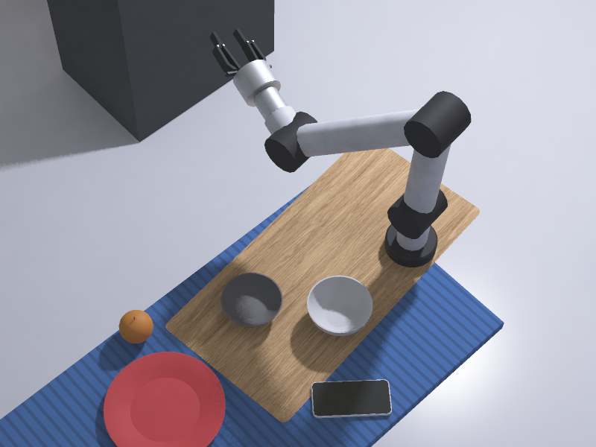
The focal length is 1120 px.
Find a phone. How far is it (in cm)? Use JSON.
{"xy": [351, 398], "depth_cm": 228.0}
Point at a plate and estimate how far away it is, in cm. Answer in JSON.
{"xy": [165, 403], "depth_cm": 227.0}
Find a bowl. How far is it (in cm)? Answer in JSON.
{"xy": [340, 305], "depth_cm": 240.3}
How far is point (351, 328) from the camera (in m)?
2.365
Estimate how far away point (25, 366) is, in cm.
308.7
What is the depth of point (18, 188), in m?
3.412
